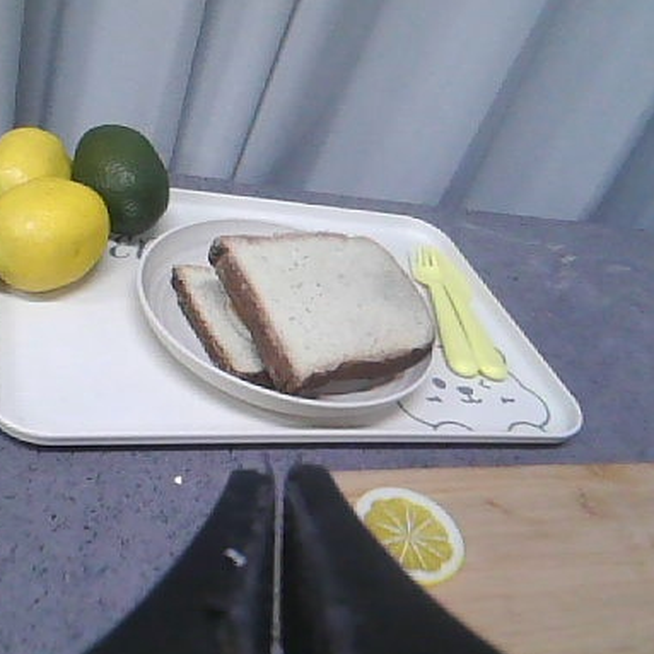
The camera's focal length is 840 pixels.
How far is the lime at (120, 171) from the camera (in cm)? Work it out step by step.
Actual span ≈ 7.6 cm
Edge pixels: (89, 130), (156, 220)
Span in the image = √((156 - 89)² + (220 - 130)²) = 112 px
Depth = focal length · actual span / span in the image = 840 · 7.6 / 112 = 57.0 cm
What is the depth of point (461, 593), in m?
0.398
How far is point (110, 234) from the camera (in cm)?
59.0
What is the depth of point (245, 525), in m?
0.102
